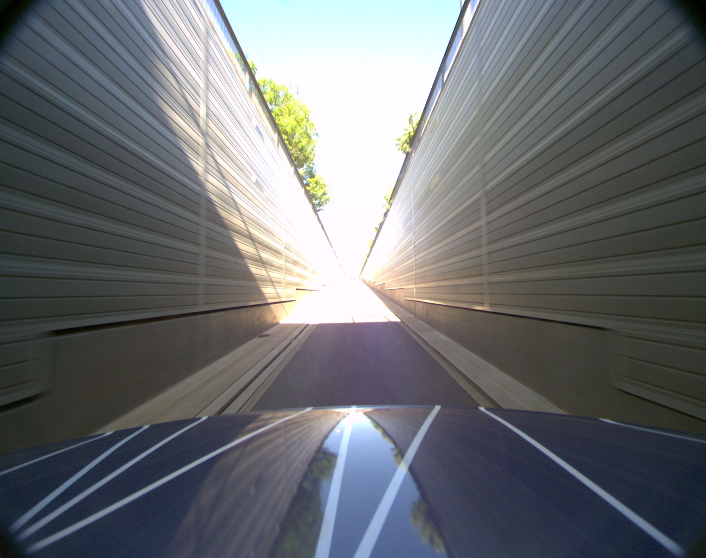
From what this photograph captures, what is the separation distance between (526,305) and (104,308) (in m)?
4.92

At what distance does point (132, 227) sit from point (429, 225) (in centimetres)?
652

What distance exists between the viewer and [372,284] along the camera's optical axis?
1244 inches

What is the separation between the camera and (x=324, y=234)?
21886 mm

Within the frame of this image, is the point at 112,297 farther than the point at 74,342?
Yes

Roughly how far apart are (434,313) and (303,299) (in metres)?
7.65

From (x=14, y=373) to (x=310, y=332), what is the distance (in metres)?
6.11

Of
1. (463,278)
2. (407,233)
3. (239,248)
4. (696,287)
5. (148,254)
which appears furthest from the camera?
(407,233)

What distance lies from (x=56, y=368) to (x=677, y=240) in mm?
4987

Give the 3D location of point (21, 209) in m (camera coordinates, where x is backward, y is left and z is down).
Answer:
(-1.99, 2.67, -0.58)

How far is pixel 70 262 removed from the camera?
2332 millimetres

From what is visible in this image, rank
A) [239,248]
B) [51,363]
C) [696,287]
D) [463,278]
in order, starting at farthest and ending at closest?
[239,248], [463,278], [51,363], [696,287]

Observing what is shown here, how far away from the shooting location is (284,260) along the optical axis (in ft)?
30.2

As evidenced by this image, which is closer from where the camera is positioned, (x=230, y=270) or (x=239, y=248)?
(x=230, y=270)

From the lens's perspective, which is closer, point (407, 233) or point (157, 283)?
point (157, 283)

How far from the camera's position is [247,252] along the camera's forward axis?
6.15m

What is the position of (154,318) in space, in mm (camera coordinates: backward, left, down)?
(-3274, 2640, 477)

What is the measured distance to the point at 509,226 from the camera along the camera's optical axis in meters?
3.50

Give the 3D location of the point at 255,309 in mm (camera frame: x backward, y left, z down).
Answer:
(-6555, 2619, 733)

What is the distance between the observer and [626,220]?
1.99 meters

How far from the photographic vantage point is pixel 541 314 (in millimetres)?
2958

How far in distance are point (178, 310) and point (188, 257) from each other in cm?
87

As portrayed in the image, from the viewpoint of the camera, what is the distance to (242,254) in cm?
577
